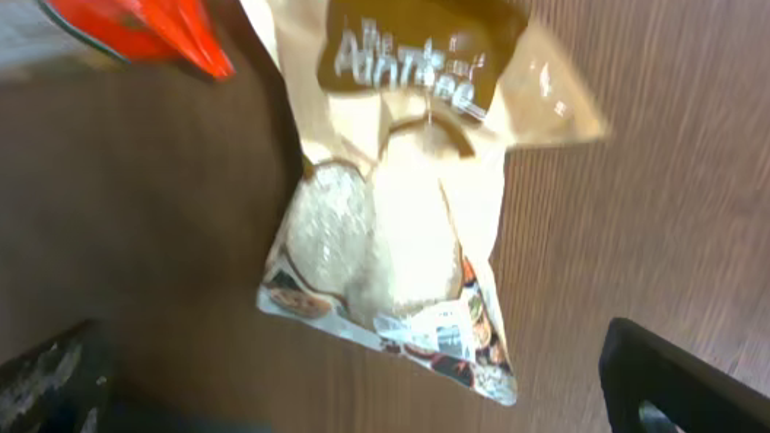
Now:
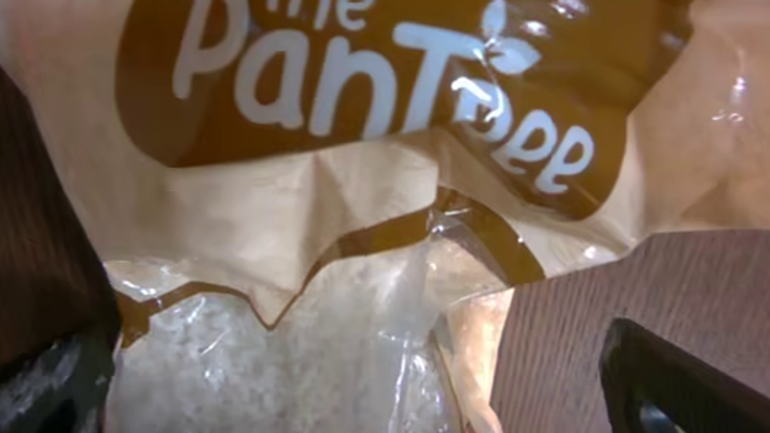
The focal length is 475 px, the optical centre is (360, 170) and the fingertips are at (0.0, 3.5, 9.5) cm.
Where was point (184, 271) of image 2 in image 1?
[330, 150]
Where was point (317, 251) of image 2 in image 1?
[383, 137]
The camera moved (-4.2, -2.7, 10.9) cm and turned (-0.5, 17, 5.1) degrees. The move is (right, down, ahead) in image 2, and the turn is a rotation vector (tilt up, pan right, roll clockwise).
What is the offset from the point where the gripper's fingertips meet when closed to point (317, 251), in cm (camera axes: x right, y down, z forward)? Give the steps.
Match in image 1: (383, 137)
Lens distortion: small
Corrected for the turn = (383, 137) rotated by (0.5, -17, -5.1) degrees = (236, 136)
Shift in y = 136 - 251 = -115 px
Pixels from centre = 136 - 170 = -34 px
Depth = (focal length × move down - pixels from centre × move ahead) / shift = (475 × (-2.7) - (-34) × 10.9) / (-115) = (-1282.5 - (-370.6)) / (-115) = -911.9 / (-115) = 7.9 cm
Right of the camera = (x - centre x) × depth / focal length = (317 - 360) × 7.9 / 475 = -0.7 cm
Down from the camera = (y - centre y) × depth / focal length = (251 - 170) × 7.9 / 475 = 1.3 cm
From the fingertips = (right, down, depth) - fingertips = (-0.7, 1.3, 7.9) - (0.0, 3.5, 9.5) = (-0.7, -2.2, -1.6) cm
Between the fingers? no
